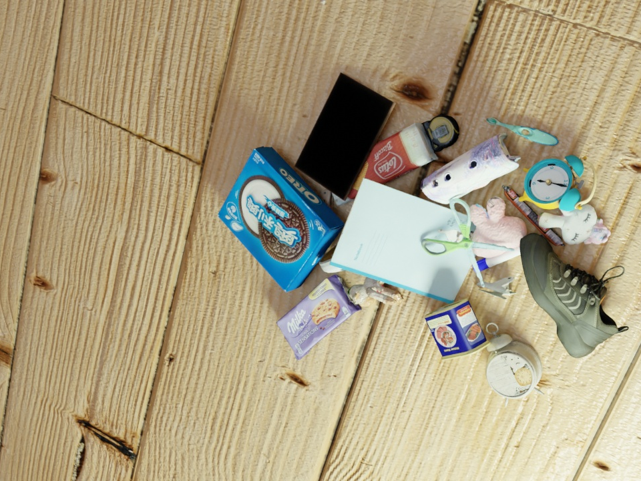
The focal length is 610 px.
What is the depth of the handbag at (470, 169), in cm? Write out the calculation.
Edges: (426, 197), (508, 151)
Real size across the line of sight ≈ 16.5 cm
Apparent size = √((508 − 426)² + (197 − 151)²) = 94 px
Depth = focal length × real size / apparent size = 610 × 16.5 / 94 = 107.1 cm
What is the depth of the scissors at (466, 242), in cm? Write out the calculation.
Edges: (434, 234), (512, 292)
Real size across the line of sight ≈ 17.4 cm
Apparent size = √((512 − 434)² + (292 − 234)²) = 97 px
Depth = focal length × real size / apparent size = 610 × 17.4 / 97 = 109.4 cm
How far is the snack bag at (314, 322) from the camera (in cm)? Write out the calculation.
Edges: (286, 341), (346, 291)
Real size across the line of sight ≈ 16.3 cm
Apparent size = √((346 − 286)² + (341 − 291)²) = 78 px
Depth = focal length × real size / apparent size = 610 × 16.3 / 78 = 127.5 cm
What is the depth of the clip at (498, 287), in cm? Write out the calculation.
Edges: (477, 285), (513, 278)
Real size across the line of sight ≈ 6.8 cm
Apparent size = √((513 − 477)² + (285 − 278)²) = 37 px
Depth = focal length × real size / apparent size = 610 × 6.8 / 37 = 112.1 cm
